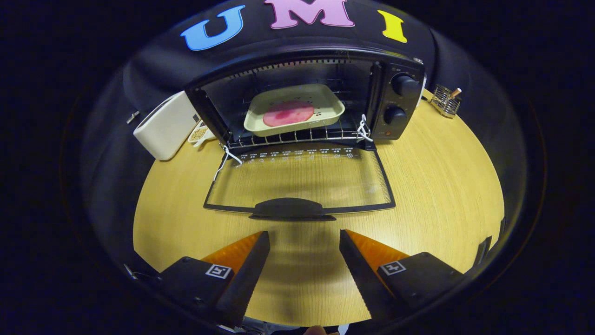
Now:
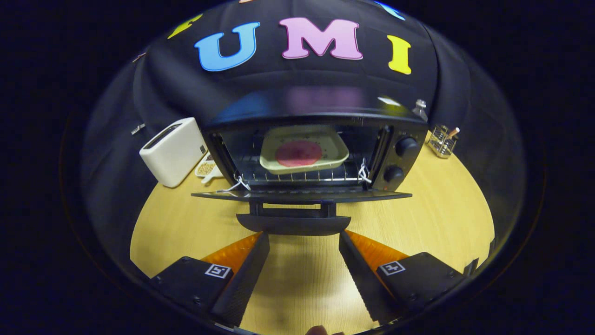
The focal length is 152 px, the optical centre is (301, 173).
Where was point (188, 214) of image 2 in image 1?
[182, 185]
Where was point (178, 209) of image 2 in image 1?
[173, 182]
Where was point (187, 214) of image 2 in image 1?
[181, 185]
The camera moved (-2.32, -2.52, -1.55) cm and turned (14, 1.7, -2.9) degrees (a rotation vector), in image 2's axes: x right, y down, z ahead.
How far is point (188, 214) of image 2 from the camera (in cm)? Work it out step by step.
Match in image 1: (182, 185)
Lens distortion: too large to triangulate
Depth by eye ≈ 25.5 cm
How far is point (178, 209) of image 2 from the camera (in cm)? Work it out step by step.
Match in image 1: (173, 182)
Lens distortion: too large to triangulate
Depth by eye ≈ 26.6 cm
